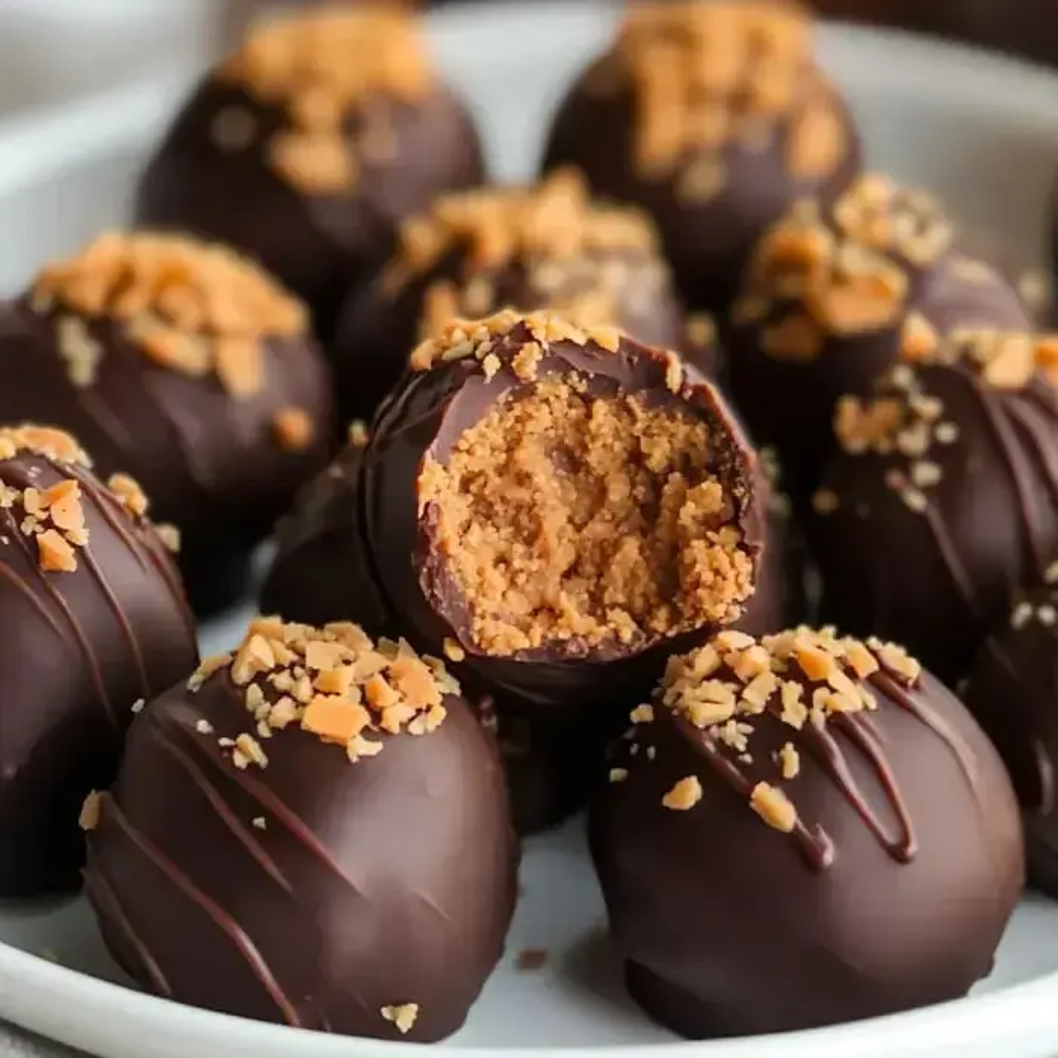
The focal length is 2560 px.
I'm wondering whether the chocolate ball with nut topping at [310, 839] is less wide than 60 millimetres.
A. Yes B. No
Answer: A
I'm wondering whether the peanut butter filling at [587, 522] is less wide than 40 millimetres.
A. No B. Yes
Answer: B
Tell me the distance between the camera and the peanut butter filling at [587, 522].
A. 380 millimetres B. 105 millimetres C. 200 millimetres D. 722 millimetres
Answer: C
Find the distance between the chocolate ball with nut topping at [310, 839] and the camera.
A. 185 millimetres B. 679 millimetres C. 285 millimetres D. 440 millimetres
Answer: A
